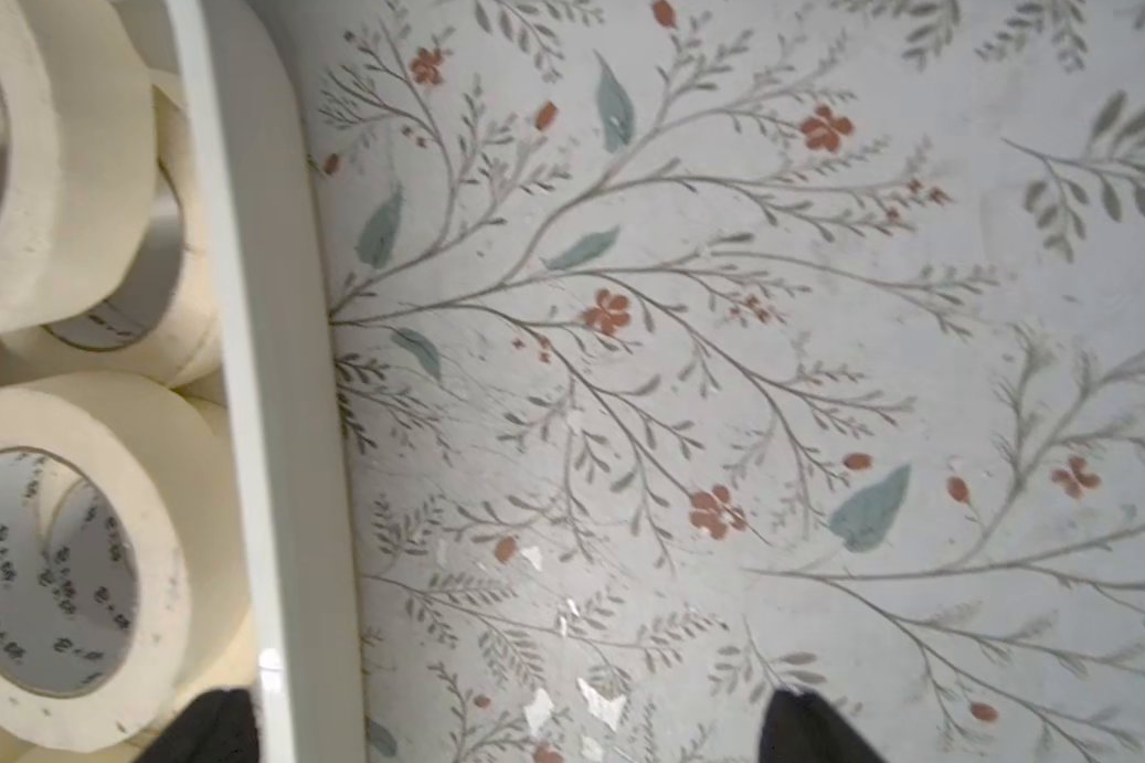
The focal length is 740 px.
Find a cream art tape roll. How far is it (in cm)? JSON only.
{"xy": [57, 655], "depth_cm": 26.9}
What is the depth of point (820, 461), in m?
0.251
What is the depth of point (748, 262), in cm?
25.0
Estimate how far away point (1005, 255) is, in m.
0.231
